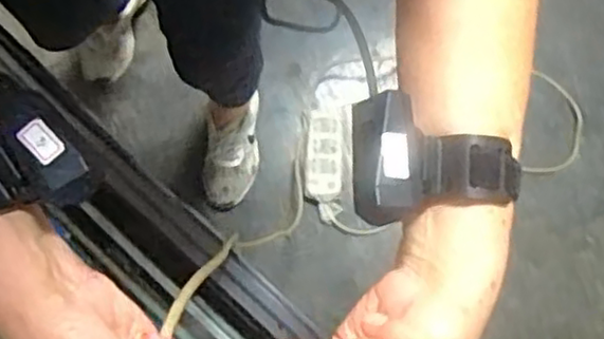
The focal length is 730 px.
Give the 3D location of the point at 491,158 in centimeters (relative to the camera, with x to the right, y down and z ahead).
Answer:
(10.3, -0.6, 39.0)

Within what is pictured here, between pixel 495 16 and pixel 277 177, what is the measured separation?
1.072 meters

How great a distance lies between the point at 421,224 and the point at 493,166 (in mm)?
51

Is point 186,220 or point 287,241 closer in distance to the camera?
point 186,220

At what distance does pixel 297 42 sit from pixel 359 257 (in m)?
0.452

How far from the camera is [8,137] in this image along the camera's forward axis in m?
0.389

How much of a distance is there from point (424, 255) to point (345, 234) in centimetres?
103.5

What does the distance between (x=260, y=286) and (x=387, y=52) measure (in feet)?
3.043

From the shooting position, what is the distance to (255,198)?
1459 millimetres

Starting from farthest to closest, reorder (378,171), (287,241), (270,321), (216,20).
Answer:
(287,241) → (216,20) → (270,321) → (378,171)

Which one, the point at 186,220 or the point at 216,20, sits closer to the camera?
the point at 186,220

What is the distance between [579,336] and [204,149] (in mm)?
832

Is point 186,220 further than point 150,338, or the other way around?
point 186,220

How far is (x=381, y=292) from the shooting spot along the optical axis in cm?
40.7

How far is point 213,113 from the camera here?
1.351 m

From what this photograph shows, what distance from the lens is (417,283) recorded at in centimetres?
39.1

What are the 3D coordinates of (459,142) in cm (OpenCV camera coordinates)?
(8.7, -1.5, 39.7)

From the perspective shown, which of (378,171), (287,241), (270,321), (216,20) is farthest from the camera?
(287,241)

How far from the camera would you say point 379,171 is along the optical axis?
1.235 feet

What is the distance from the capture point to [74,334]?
14.54 inches

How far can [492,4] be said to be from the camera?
0.403m

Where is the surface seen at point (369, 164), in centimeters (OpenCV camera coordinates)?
(3.6, -0.3, 38.2)

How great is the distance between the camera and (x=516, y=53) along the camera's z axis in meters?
0.406
